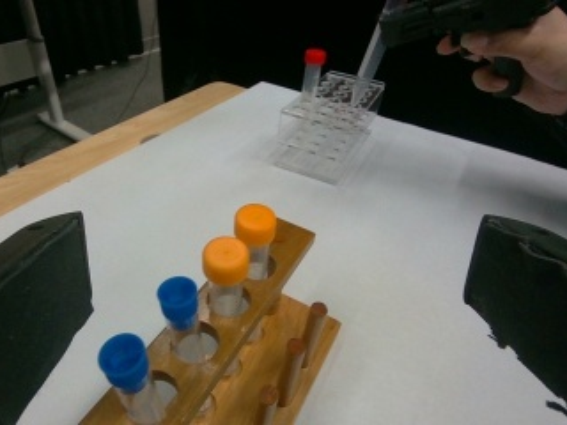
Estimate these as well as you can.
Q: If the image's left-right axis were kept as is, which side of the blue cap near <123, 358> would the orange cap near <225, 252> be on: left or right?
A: right
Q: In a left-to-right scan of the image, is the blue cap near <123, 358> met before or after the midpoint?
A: before
